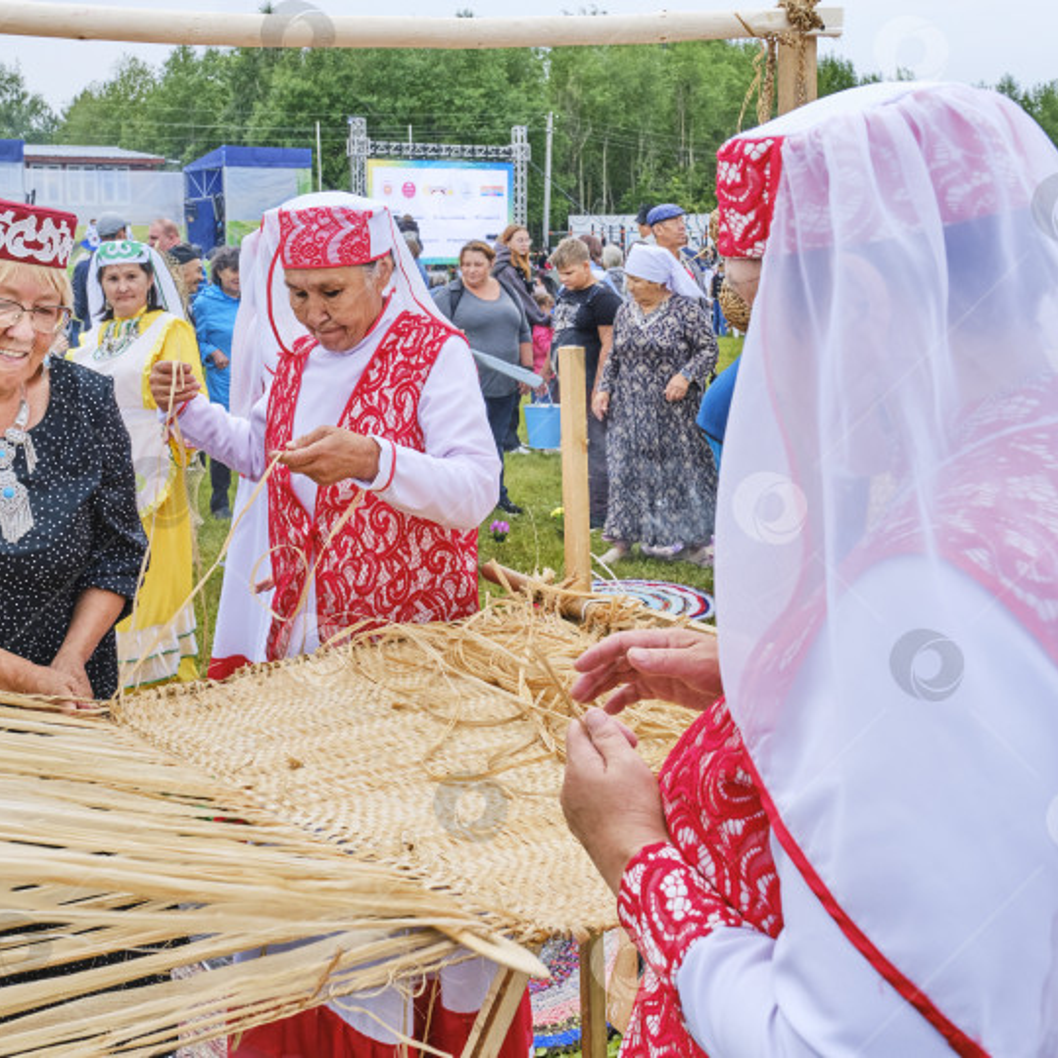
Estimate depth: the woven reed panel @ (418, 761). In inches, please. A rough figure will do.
100 in
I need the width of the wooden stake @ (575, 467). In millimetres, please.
44 mm
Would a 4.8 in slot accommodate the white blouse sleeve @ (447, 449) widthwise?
No
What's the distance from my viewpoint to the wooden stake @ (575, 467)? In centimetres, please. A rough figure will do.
331 cm
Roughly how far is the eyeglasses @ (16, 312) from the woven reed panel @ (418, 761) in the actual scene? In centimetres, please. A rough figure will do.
91 cm
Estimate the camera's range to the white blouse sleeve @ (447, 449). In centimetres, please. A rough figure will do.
317 cm
